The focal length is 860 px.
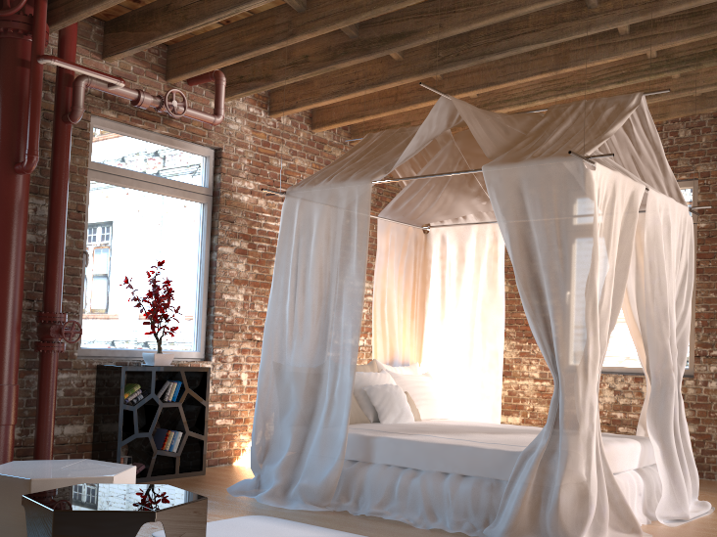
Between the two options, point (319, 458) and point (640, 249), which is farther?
point (640, 249)

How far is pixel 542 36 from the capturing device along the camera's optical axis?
620 cm

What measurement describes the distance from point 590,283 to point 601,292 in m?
0.24

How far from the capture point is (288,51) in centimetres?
692

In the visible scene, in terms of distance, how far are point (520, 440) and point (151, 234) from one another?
336 centimetres

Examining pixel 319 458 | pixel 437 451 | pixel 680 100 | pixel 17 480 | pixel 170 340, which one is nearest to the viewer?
pixel 17 480

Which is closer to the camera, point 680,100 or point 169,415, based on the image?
point 169,415

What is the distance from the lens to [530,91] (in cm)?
754

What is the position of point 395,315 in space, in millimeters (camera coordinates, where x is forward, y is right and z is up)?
(7010, 301, -384)

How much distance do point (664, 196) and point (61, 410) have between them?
14.3ft

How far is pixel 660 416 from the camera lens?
5.75 meters

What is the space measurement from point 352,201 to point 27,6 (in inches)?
95.6

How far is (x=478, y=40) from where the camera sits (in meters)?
6.53

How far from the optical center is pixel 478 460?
16.2 feet

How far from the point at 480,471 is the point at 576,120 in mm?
2228

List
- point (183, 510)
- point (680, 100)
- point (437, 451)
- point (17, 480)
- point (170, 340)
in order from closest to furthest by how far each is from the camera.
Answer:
point (183, 510) → point (17, 480) → point (437, 451) → point (170, 340) → point (680, 100)

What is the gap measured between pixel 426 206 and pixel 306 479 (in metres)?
2.55

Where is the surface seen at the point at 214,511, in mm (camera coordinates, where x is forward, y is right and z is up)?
(5238, -879, -1490)

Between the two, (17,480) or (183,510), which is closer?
(183,510)

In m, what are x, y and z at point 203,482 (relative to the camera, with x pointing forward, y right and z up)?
(6.32, -1.14, -1.59)

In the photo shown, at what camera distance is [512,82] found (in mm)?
7001

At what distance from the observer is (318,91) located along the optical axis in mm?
7481

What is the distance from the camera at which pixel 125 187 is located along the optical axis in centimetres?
668
